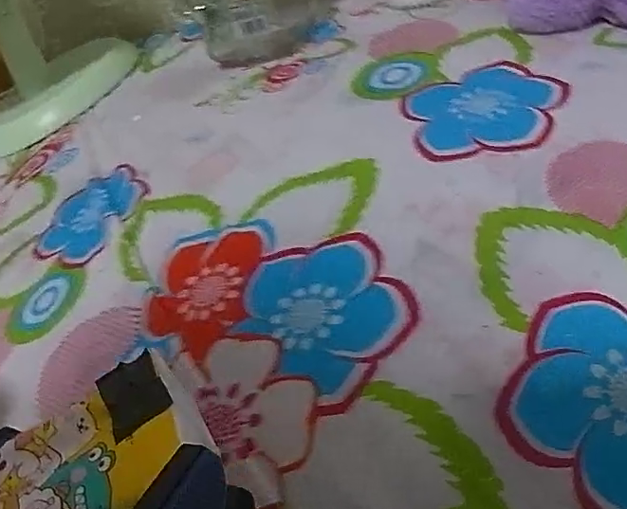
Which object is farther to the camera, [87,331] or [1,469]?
[87,331]

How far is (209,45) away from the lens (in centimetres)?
40.1

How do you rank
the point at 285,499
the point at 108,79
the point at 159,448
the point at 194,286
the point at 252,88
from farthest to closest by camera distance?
1. the point at 108,79
2. the point at 252,88
3. the point at 194,286
4. the point at 285,499
5. the point at 159,448

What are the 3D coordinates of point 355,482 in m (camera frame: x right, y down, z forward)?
(0.010, 0.064, 0.155)

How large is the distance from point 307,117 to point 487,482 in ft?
0.74

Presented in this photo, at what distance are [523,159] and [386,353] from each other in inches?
4.26

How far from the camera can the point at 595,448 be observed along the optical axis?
137 millimetres

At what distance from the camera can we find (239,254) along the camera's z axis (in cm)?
24.4

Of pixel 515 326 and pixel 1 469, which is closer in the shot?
pixel 1 469

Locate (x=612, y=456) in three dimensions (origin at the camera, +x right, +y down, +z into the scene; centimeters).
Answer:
(7.8, 5.4, 13.3)

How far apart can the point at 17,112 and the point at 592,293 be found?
48.6cm

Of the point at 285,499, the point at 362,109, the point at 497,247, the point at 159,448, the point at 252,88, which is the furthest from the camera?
the point at 252,88

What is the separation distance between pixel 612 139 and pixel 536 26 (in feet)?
0.41

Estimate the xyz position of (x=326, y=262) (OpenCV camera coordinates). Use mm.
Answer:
(5, 3, 224)

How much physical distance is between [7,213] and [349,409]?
1.010ft

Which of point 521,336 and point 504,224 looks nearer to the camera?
point 521,336

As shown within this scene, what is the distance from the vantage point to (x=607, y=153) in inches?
8.69

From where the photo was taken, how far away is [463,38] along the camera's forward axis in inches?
13.25

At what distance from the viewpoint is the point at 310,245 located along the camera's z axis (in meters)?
0.23

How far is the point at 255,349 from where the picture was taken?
0.668 feet

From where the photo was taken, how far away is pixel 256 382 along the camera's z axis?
19.3cm

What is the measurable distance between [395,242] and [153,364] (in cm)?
10.7

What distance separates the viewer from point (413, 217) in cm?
22.7
